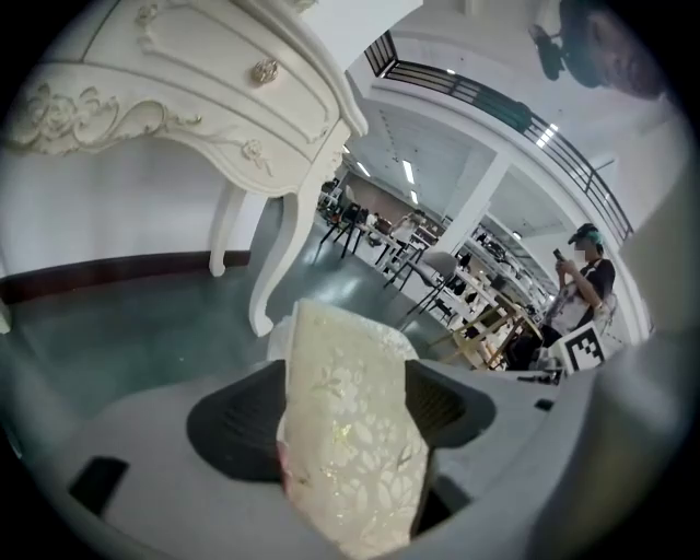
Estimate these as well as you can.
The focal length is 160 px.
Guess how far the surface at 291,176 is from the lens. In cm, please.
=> 27.4 centimeters.
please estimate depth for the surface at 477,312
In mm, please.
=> 2406 millimeters.
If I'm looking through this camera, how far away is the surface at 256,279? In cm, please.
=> 81.4 centimeters.
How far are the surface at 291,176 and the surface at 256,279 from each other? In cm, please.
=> 68.8 centimeters.
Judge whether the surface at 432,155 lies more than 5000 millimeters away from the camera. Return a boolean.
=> False
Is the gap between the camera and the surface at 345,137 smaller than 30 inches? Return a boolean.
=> True
